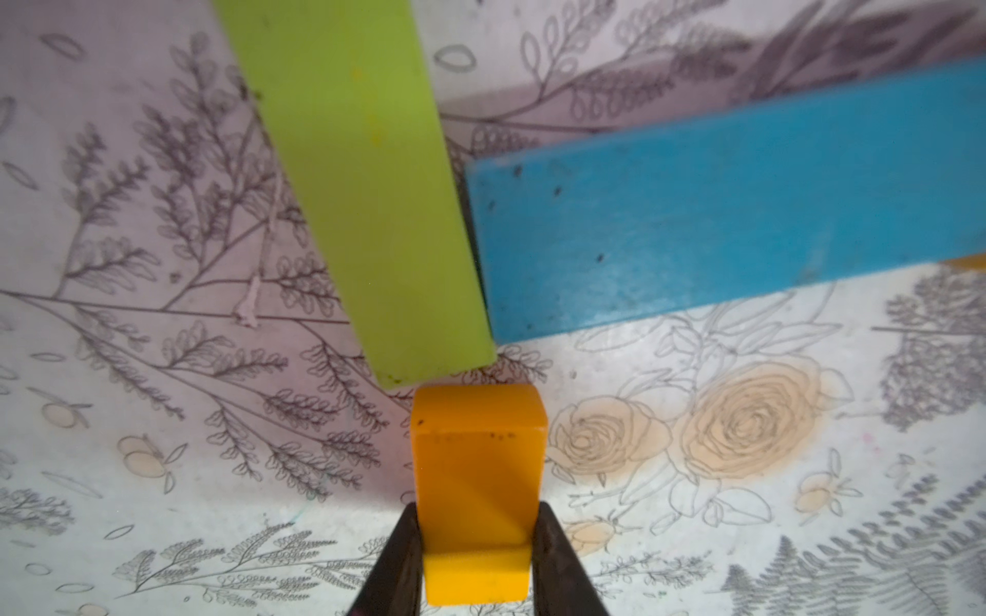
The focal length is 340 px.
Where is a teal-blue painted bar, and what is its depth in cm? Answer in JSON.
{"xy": [720, 212], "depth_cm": 5.4}
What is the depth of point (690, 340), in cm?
7.9
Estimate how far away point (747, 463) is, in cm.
9.7
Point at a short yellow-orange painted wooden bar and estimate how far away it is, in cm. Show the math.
Location: (479, 457)
Edge pixels: (416, 496), (539, 493)
Size in pixels = √((539 - 416)² + (496 - 493)²) = 123 px
True size ≈ 2.8 cm
Depth = focal length · true size / size in pixels = 340 · 2.8 / 123 = 7.7 cm
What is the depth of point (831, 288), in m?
0.075
